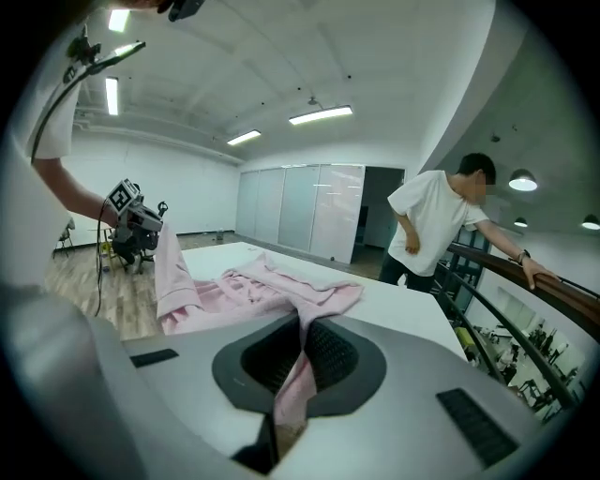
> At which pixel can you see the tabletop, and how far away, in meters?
(222,262), 0.58 m
